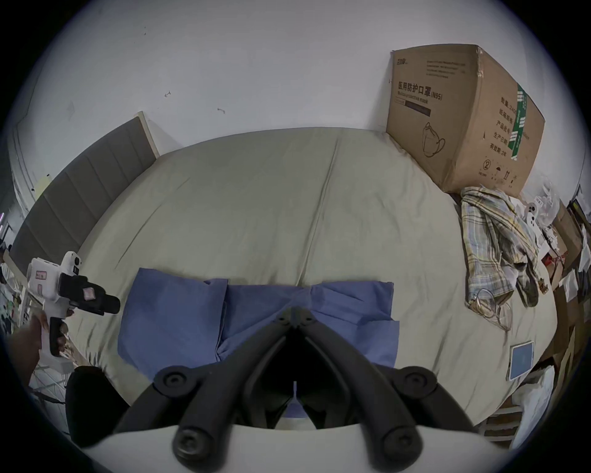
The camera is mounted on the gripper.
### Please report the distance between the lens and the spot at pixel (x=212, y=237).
33.9 cm

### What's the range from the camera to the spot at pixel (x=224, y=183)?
48.0 cm

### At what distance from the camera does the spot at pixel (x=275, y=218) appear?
35.9 cm

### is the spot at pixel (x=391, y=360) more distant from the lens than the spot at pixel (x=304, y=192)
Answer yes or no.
no

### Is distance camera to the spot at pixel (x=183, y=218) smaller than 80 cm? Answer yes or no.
yes

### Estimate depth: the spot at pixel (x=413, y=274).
25.4 cm

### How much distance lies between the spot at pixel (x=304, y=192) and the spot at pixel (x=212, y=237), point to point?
23.6 cm

